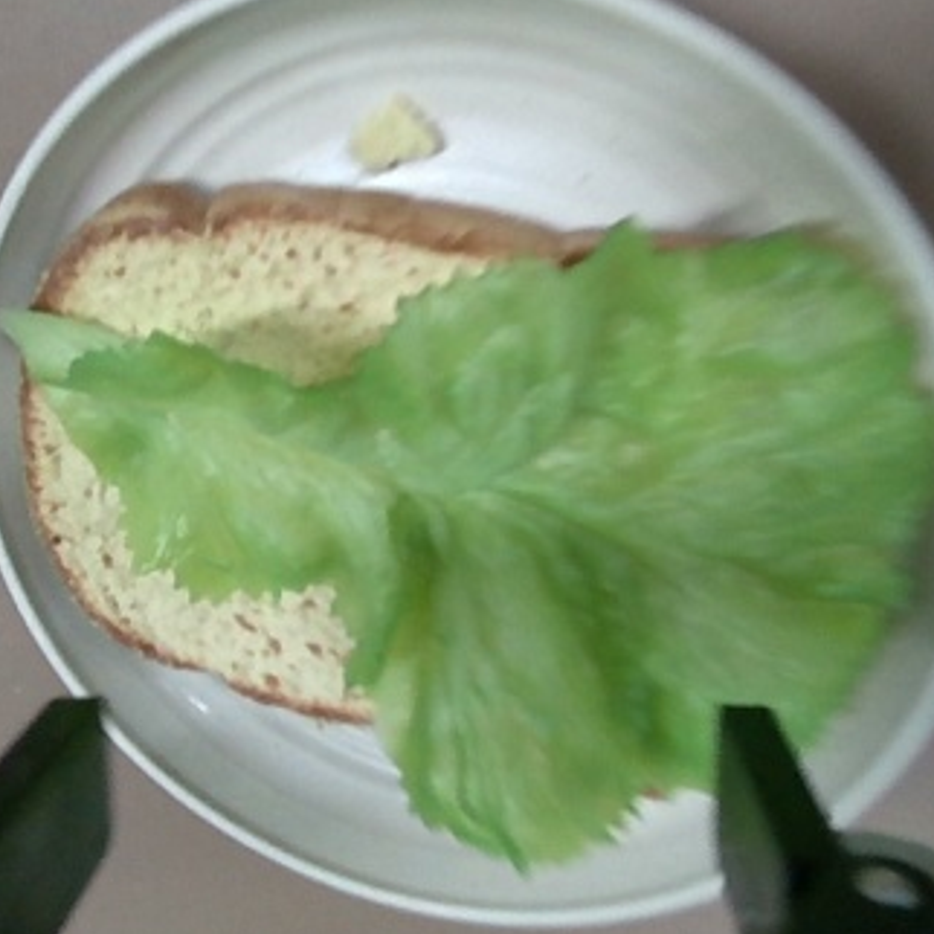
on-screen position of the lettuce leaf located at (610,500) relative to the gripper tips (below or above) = Above
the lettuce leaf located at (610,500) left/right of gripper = Right
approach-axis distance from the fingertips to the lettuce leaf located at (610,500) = 3.3 cm
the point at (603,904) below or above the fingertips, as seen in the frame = Below
